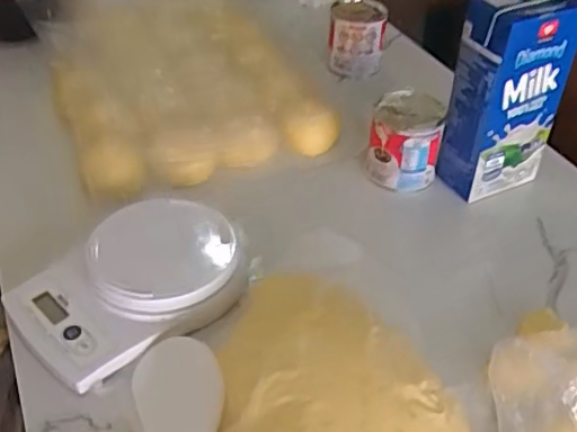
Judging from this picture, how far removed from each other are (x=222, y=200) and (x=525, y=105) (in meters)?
0.315

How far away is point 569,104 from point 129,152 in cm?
59.3

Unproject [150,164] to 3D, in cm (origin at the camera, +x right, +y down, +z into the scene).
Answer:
(-13.6, -5.1, 64.8)

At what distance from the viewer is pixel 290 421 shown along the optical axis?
413mm

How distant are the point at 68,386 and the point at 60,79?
0.405 metres

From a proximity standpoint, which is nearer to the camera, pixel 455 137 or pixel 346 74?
pixel 455 137

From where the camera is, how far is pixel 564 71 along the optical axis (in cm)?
58.7

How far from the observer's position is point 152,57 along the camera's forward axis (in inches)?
30.87

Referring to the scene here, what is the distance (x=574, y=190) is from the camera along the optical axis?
0.663 m

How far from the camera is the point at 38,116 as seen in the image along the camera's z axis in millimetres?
739

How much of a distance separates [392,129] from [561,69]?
0.157 metres

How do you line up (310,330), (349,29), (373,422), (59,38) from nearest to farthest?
(373,422), (310,330), (349,29), (59,38)

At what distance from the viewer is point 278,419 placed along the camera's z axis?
1.362 feet

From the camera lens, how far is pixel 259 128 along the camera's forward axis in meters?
0.690

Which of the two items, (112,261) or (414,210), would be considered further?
(414,210)

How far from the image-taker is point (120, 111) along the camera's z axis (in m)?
0.697

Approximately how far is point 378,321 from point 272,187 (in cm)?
25.1

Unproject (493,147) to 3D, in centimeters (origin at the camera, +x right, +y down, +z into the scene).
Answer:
(19.1, -6.4, 61.4)

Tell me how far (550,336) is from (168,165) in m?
0.387

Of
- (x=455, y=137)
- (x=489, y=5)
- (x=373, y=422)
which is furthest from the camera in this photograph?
(x=455, y=137)

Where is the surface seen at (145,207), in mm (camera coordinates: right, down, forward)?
(-130, -8, 597)

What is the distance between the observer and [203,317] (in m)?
0.530

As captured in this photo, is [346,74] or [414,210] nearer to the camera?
[414,210]
